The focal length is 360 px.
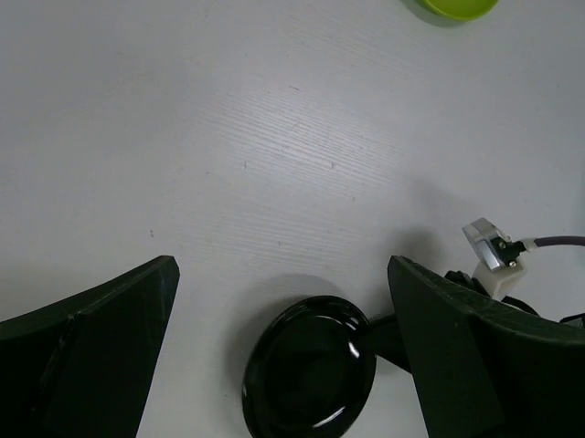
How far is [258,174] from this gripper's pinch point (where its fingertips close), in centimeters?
18.9

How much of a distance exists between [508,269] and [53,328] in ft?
1.107

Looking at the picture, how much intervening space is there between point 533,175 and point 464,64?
169 mm

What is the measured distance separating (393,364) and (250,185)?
25.0 cm

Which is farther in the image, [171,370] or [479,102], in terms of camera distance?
[479,102]

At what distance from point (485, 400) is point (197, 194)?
27.2 centimetres

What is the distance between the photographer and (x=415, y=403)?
40.7cm

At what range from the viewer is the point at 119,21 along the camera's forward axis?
0.281m

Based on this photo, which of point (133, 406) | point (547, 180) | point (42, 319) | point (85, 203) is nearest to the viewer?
point (42, 319)

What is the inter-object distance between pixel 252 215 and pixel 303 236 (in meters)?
0.055

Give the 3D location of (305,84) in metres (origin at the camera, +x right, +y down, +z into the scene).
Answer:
(0.010, -0.132, 0.337)

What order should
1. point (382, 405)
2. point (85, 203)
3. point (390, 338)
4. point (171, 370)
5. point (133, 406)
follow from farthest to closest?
point (382, 405)
point (390, 338)
point (171, 370)
point (85, 203)
point (133, 406)

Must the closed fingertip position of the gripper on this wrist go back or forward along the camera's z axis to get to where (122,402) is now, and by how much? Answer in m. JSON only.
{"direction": "back", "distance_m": 0.046}

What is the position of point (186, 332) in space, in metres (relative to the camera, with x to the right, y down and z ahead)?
(-0.096, 0.096, 0.315)

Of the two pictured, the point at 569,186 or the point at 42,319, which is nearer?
the point at 42,319

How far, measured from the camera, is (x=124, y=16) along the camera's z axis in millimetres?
282

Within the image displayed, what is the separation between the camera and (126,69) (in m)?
0.285

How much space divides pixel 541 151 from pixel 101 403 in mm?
528

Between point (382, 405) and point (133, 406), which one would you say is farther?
point (382, 405)

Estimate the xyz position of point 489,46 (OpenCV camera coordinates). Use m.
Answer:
(0.225, -0.207, 0.410)

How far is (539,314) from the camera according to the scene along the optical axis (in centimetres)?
46.8

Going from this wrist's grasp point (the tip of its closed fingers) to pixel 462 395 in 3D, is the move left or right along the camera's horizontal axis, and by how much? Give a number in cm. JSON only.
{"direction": "right", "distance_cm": 4.7}

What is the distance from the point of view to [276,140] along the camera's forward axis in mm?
330

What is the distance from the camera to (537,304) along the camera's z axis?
1.526 feet

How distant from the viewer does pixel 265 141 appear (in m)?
0.327

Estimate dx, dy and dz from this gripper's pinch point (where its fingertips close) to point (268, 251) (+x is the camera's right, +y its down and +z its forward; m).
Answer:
(-0.019, 0.009, 0.185)

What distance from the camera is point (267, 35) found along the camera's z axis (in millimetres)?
322
